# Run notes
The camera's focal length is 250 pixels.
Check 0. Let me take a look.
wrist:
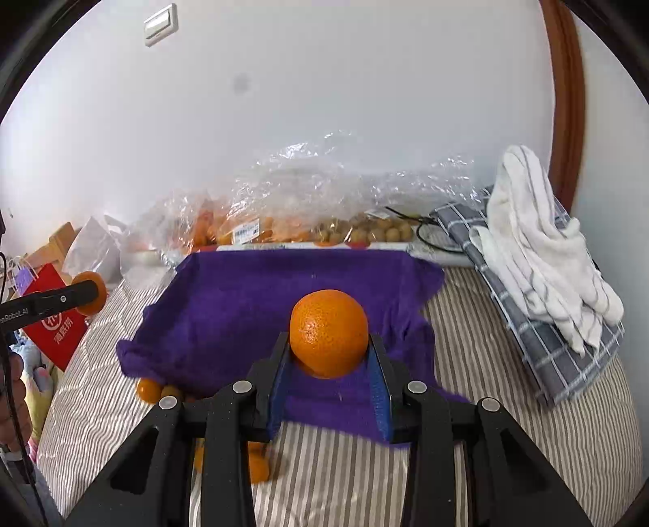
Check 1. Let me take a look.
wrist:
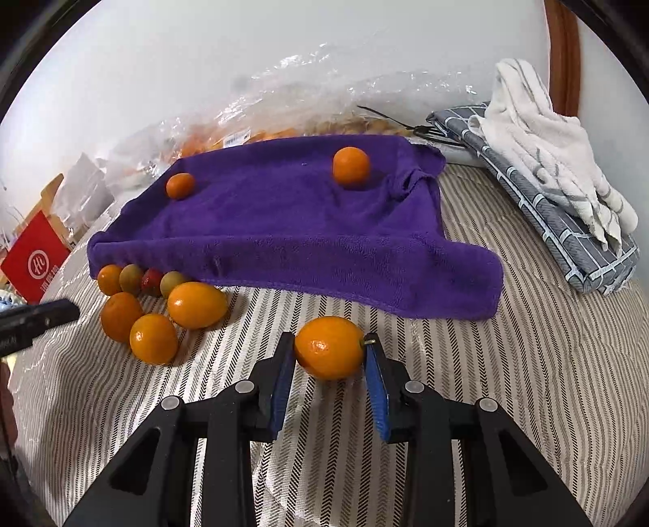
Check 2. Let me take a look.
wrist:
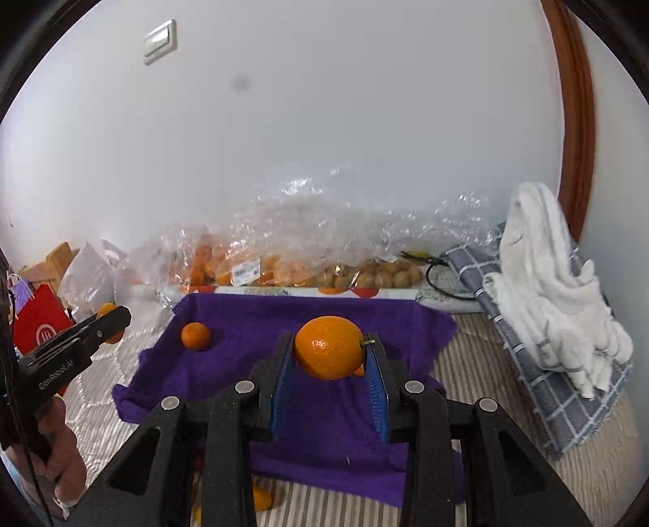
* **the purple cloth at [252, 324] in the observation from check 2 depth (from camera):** 32.7 centimeters
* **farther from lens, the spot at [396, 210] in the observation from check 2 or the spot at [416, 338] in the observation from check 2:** the spot at [396, 210] in the observation from check 2
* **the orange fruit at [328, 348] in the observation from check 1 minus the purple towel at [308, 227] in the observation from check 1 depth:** -9.8 centimeters
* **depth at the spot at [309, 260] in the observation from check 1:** 14.8 centimeters
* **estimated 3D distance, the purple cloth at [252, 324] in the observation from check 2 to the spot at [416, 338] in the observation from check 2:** 21.3 centimeters
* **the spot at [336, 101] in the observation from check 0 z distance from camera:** 34.6 centimeters
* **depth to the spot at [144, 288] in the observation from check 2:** 39.3 centimeters
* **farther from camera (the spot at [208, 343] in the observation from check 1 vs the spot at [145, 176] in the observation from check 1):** the spot at [145, 176] in the observation from check 1
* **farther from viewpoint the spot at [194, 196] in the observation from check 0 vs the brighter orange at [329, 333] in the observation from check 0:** the spot at [194, 196] in the observation from check 0
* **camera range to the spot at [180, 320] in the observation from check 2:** 31.1 centimeters
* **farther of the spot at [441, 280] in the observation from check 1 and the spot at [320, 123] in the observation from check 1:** the spot at [320, 123] in the observation from check 1
